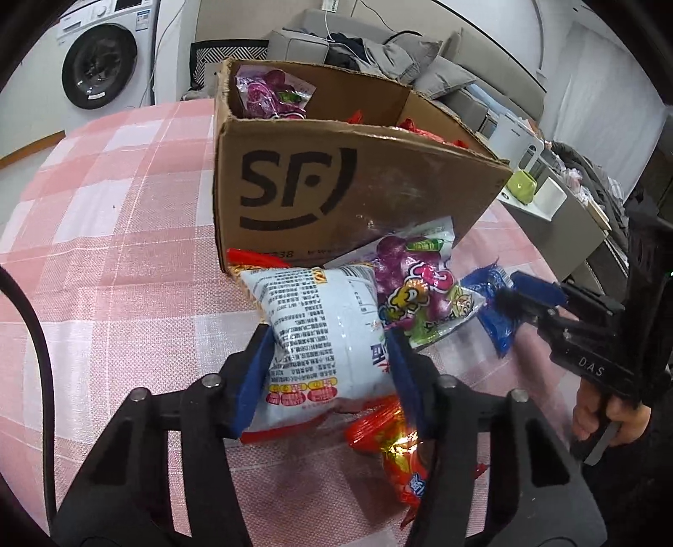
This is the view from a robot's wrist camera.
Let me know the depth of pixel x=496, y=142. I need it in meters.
Approximately 0.991 m.
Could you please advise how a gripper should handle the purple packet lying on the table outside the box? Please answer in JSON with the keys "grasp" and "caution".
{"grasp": "Close the jaws gently around the body of the packet and lift it slowly.", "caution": "Avoid squeezing hard, as the soft packaging could tear or the contents could be crushed."}
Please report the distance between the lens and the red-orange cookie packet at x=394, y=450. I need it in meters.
Close to 0.128 m.
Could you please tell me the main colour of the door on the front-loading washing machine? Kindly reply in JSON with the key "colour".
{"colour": "black"}
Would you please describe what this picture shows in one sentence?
A black gripper with blue pads is around a white snack packet on a checked tablecloth, with other colourful packets and an open cardboard box nearby, while a hand holds a second gripper at the right.
